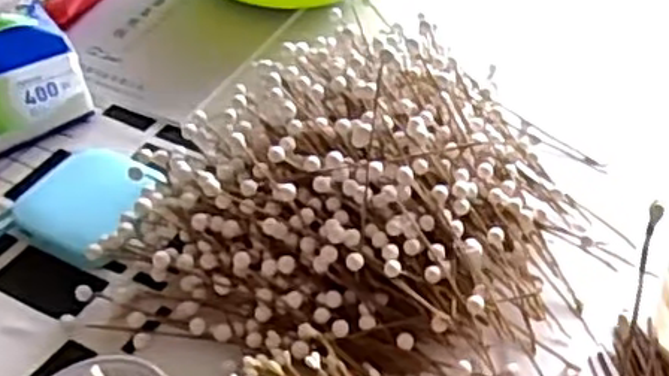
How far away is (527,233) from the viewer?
545 mm

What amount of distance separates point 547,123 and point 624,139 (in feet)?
0.204

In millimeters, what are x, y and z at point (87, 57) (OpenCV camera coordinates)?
(-198, -107, 733)

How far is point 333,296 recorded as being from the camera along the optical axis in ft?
1.730

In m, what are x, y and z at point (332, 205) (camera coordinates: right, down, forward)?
(-0.001, 0.010, 0.542)

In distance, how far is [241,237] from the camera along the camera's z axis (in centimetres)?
55.7

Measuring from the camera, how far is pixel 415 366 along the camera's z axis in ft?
1.693

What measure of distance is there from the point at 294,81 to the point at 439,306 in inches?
6.98

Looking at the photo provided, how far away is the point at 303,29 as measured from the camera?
76.3 centimetres

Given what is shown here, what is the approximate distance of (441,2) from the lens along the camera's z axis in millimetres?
780

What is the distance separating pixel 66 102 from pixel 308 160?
0.222 meters

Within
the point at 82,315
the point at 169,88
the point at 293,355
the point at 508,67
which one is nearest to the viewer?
the point at 293,355

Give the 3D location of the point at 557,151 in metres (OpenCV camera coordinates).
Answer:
(0.160, -0.026, 0.620)

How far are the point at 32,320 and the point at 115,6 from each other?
0.334 meters

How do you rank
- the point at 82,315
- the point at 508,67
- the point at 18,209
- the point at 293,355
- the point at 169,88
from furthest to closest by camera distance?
the point at 169,88 → the point at 508,67 → the point at 18,209 → the point at 82,315 → the point at 293,355

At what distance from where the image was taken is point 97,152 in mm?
659

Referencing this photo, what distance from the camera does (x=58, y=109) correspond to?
0.659 meters

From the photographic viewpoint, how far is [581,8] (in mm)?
796

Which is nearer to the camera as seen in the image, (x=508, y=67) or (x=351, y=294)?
(x=351, y=294)

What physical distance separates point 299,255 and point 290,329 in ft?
0.140

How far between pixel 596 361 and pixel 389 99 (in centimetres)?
20.6

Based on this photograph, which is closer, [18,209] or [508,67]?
[18,209]
